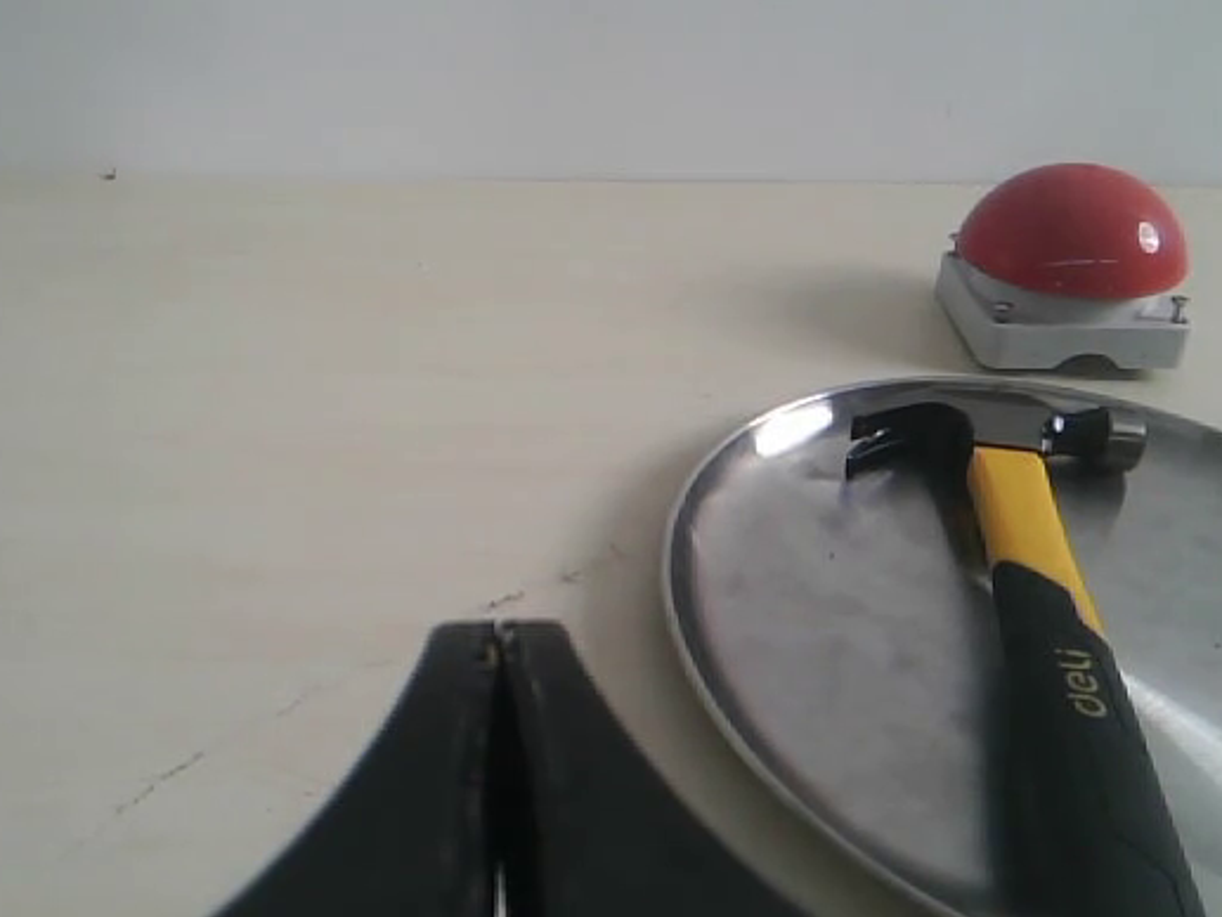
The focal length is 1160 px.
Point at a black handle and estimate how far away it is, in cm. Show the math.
Position in the image: (1105, 821)
Opposite edges: (1041, 815), (1155, 774)
Size in the image = sqrt((1155 - 1041)^2 + (815 - 774)^2) = 121 px
Physical size ≈ 2.9 cm
Depth = focal length * physical size / size in the image = 1160 * 2.9 / 121 = 27.8 cm
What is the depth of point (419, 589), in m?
0.386
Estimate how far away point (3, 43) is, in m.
0.640
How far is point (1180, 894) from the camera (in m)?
0.249
